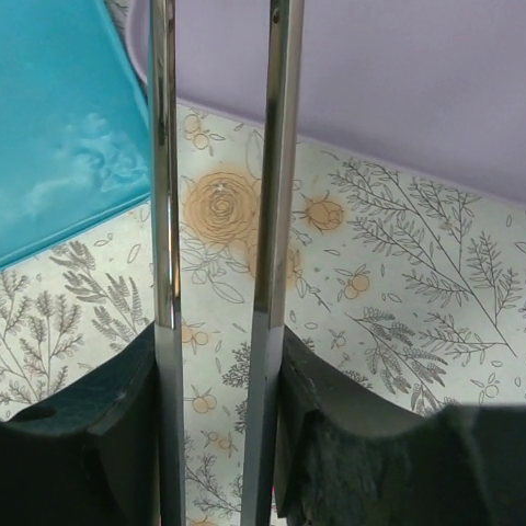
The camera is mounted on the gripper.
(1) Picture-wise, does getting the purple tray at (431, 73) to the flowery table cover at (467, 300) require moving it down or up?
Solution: Down.
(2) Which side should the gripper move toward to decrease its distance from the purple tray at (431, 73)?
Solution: Right.
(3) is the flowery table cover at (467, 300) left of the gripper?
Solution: No.
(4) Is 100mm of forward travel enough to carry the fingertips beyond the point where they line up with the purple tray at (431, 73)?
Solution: No.
